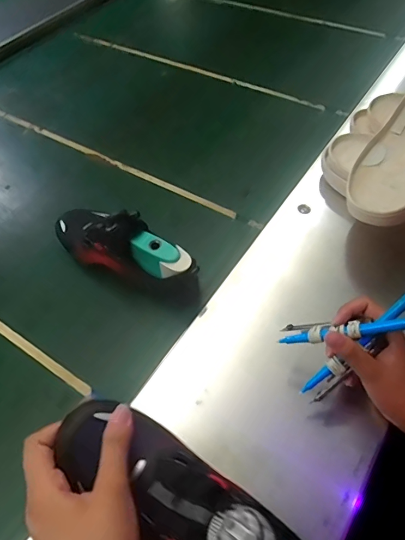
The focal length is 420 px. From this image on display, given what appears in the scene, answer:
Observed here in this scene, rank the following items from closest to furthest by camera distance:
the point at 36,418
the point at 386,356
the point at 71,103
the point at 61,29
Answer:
the point at 386,356
the point at 36,418
the point at 71,103
the point at 61,29

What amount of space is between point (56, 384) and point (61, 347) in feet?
0.252

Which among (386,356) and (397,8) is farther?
(397,8)

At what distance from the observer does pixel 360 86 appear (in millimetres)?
985

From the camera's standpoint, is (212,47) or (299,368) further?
(212,47)

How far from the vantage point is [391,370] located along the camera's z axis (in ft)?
1.234

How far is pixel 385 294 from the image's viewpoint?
23.54 inches

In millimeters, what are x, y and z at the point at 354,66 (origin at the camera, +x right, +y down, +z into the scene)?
(359, -483, 951)

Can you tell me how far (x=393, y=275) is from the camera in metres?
0.585

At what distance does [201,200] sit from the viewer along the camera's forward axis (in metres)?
0.654

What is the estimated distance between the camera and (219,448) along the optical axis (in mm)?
419

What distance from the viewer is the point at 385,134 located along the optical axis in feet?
1.786

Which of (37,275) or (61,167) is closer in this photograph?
(37,275)

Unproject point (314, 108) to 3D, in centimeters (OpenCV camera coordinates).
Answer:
(20.9, -30.1, 75.7)

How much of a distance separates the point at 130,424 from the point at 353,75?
0.968 m

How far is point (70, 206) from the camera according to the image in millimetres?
714

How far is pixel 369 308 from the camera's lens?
0.400m

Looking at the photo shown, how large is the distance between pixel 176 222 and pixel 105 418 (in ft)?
1.213

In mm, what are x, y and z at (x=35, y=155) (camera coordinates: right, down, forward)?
(-295, -206, 765)

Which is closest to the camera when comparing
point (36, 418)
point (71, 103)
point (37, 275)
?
point (36, 418)

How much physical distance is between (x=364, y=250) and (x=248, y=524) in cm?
43.8

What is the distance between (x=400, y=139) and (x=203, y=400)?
413 millimetres

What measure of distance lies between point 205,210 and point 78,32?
648 millimetres
